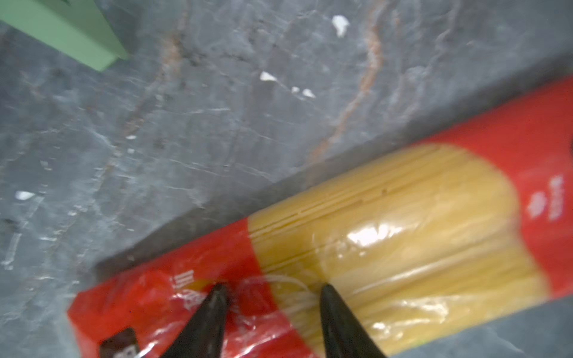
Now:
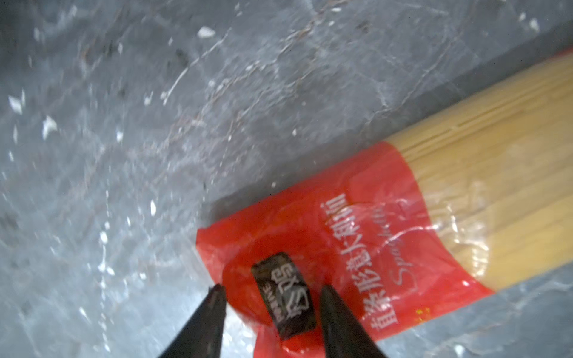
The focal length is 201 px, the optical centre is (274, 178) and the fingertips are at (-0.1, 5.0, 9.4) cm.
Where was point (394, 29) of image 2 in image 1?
[187, 138]
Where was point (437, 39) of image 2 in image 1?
[228, 134]
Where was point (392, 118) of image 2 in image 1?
[213, 218]
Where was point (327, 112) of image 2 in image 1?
[154, 231]
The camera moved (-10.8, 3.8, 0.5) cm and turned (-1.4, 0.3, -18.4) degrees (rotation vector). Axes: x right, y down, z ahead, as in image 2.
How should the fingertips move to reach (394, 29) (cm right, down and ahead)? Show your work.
Match in image 1: (187, 138)
Lens distortion: small
Without the rotation = (187, 138) rotated by (1.4, -0.3, 18.4) degrees = (203, 107)
Disparity in x = 203 - 394 = -191 px
Pixels from centre = 203 - 274 = -71 px
Depth = (focal length · move right - pixels from centre · move ahead) / disparity = (201 · (-10.8) - (-71) · 0.5) / (-191) = (-2170.8 - (-35.5)) / (-191) = -2135.3 / (-191) = 11.2 cm
Right of the camera ≈ 6.7 cm
Down from the camera ≈ -7.8 cm
From the fingertips = (right, down, depth) - fingertips = (6.7, -7.8, 11.2) - (-0.1, 5.0, 9.4) = (6.8, -12.8, 1.8) cm
Is that point where the fingertips would close? no
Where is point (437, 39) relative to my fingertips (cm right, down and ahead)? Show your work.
Match in image 1: (228, 134)
Lens distortion: small
Without the rotation = (228, 134) rotated by (1.4, -0.3, 18.4) degrees = (244, 116)
Disparity in x = 244 - 437 = -193 px
Pixels from centre = 244 - 274 = -30 px
Depth = (focal length · move right - pixels from centre · move ahead) / disparity = (201 · (-10.8) - (-30) · 0.5) / (-193) = (-2170.8 - (-15)) / (-193) = -2155.8 / (-193) = 11.2 cm
Right of the camera ≈ 9.2 cm
Down from the camera ≈ -7.3 cm
From the fingertips = (right, down, depth) - fingertips = (9.2, -7.3, 11.2) - (-0.1, 5.0, 9.4) = (9.3, -12.3, 1.8) cm
Is that point where the fingertips would close? no
